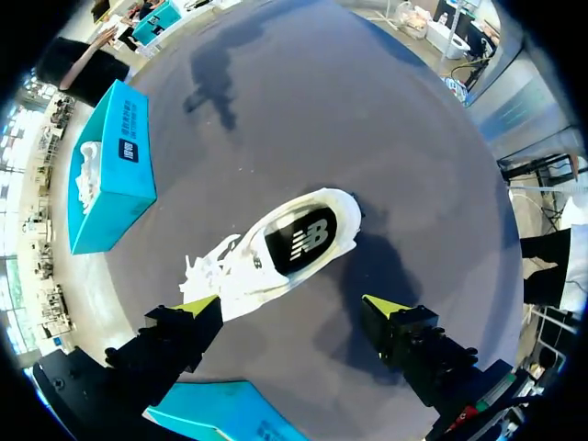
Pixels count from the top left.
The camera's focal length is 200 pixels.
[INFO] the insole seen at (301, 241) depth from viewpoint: 9.3 inches
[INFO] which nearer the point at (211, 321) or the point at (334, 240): The point at (211, 321)
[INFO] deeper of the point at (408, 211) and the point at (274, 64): The point at (274, 64)
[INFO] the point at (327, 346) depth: 10.3 inches
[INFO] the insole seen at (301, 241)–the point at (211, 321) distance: 6.5 inches
